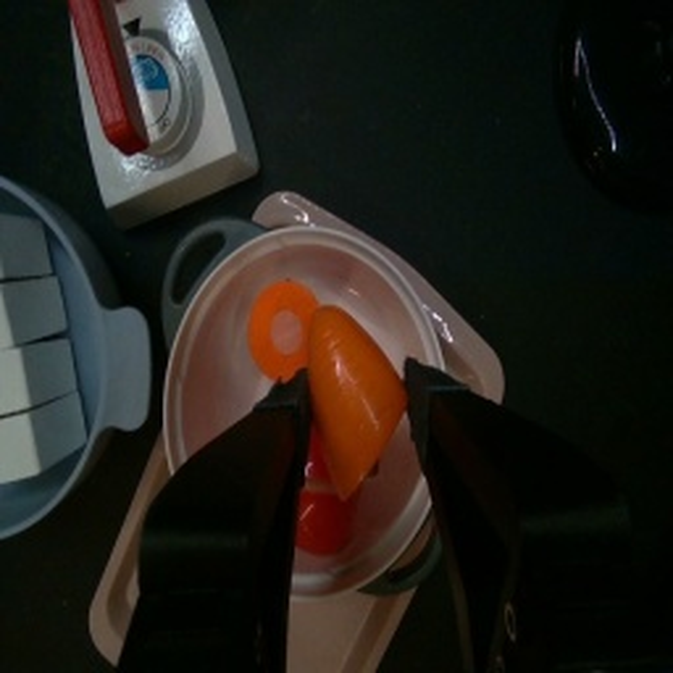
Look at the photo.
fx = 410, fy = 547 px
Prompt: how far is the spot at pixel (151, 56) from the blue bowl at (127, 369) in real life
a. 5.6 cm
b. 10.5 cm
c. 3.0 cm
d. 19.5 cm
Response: b. 10.5 cm

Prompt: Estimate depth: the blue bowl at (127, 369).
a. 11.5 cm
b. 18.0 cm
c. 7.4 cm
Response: b. 18.0 cm

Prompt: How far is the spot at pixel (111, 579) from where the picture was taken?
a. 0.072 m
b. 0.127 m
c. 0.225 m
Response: c. 0.225 m

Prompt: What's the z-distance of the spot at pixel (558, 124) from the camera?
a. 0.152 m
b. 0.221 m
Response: b. 0.221 m

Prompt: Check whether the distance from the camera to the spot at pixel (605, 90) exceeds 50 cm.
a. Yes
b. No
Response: b. No

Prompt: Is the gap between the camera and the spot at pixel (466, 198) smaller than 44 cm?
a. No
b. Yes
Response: b. Yes

